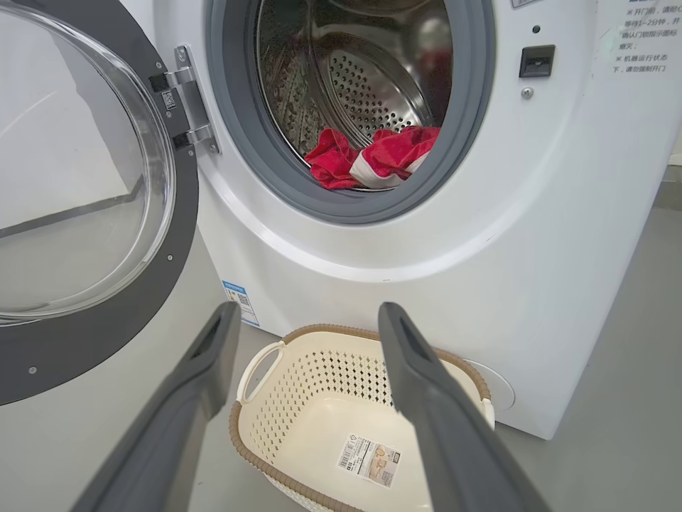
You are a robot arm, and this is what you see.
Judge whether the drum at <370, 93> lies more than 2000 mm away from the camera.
no
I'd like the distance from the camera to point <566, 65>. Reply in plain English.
Close to 261 mm.
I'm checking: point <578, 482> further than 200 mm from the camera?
yes
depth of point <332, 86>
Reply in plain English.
Around 689 mm.
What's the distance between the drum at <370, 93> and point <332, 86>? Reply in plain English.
Looks like 77 mm.
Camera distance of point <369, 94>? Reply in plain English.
About 681 mm from the camera.
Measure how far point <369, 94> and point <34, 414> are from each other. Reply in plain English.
About 898 mm apart.
